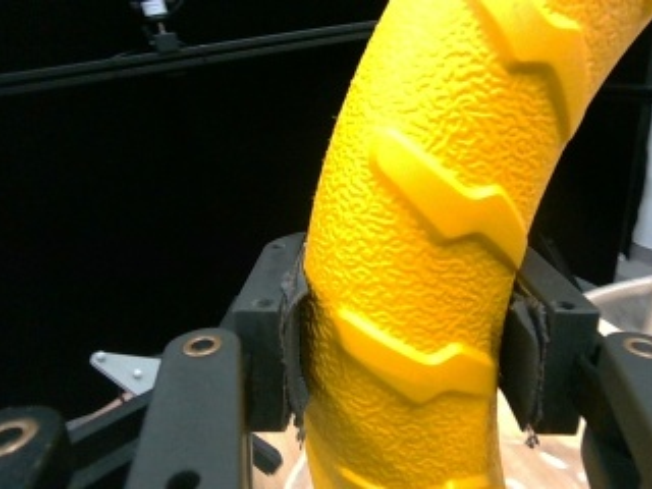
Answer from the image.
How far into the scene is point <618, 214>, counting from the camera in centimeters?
roughly 122.5 centimeters

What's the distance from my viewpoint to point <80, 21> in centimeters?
roughly 91.7 centimeters

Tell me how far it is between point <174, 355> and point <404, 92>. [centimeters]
roughly 5.5 centimeters

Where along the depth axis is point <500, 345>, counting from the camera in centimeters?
roughly 8.5 centimeters

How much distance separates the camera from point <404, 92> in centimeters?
roughly 6.8 centimeters

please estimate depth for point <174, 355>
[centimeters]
roughly 7.2 centimeters

